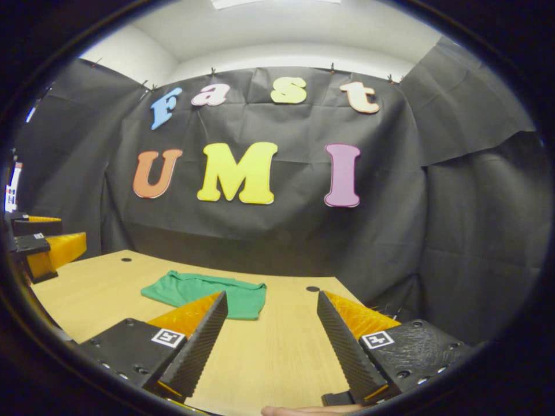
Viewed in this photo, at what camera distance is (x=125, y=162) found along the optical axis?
0.787 metres

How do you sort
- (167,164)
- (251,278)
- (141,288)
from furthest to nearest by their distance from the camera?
(167,164) > (251,278) > (141,288)

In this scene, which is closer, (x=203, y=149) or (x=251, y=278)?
(x=251, y=278)

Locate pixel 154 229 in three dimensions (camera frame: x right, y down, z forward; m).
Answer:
(-0.595, 0.115, 0.748)

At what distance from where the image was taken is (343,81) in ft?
2.705

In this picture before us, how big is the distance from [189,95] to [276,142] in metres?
0.748

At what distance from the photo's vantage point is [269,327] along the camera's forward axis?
371 mm

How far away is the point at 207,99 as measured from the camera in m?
0.856

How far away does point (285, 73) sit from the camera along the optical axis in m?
0.856

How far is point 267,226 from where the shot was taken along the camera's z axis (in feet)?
2.428

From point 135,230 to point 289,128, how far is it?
0.977 meters

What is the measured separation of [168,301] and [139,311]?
10.5 cm

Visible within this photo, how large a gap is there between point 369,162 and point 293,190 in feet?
1.204

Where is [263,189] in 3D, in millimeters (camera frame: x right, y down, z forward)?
(-56, -86, 762)

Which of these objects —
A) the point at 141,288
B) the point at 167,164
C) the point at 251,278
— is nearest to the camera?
the point at 141,288

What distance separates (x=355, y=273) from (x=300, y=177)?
53.1 centimetres

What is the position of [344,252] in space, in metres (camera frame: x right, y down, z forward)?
(0.290, 0.219, 0.745)

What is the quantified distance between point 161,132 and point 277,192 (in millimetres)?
811

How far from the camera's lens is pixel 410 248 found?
0.647m

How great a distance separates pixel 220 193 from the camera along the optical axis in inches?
30.48

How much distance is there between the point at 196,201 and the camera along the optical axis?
2.525 feet

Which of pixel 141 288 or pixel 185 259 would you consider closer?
pixel 141 288
